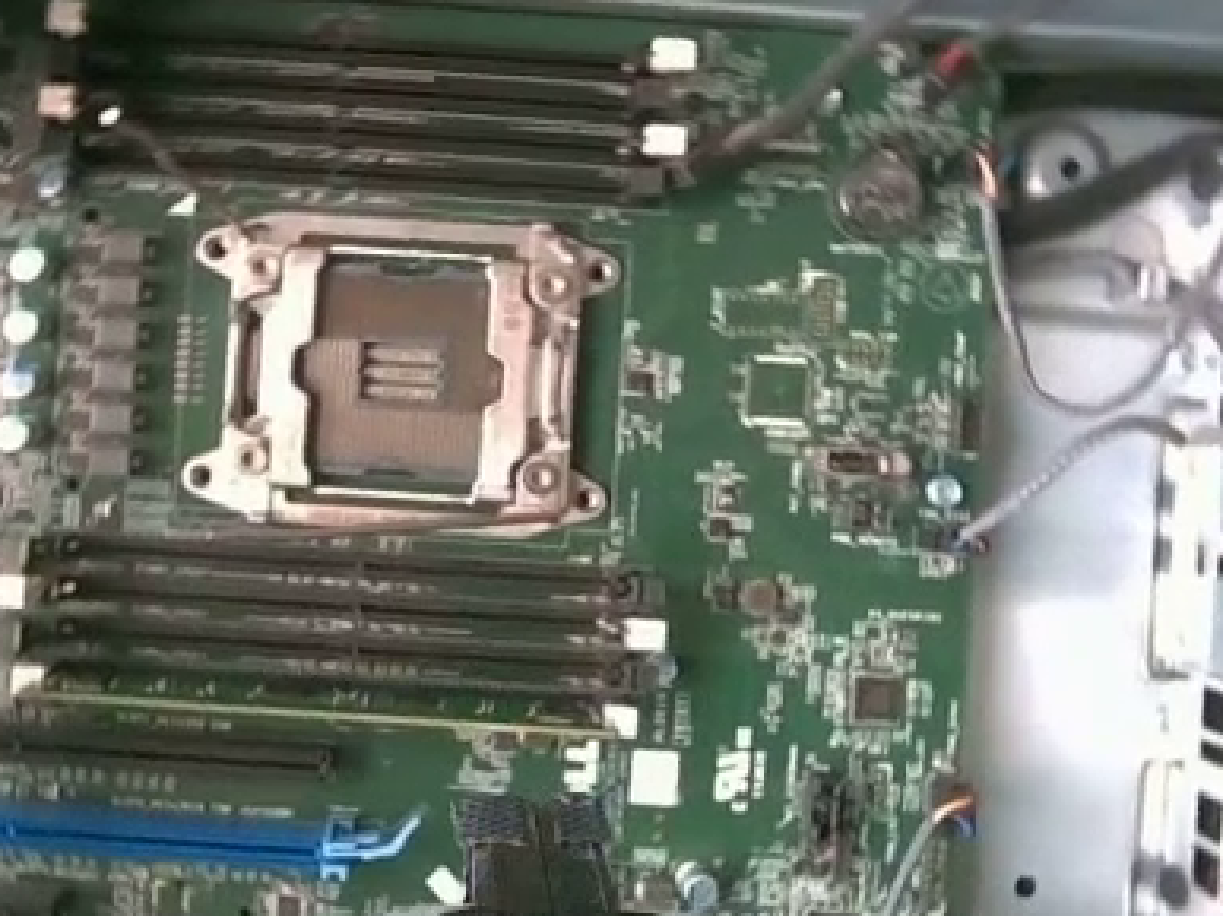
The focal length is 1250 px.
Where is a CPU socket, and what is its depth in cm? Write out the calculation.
Position in the image: (400, 350)
Opposite edges: (229, 365), (574, 385)
Apparent size = sqrt((574 - 229)**2 + (385 - 365)**2) = 346 px
Physical size ~ 8.4 cm
Depth = focal length * physical size / apparent size = 1250 * 8.4 / 346 = 30.3 cm
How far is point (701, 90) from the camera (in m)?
0.308
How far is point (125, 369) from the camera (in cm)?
30.2
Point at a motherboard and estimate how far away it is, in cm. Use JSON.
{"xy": [321, 451], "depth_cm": 30.5}
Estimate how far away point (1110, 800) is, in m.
0.319
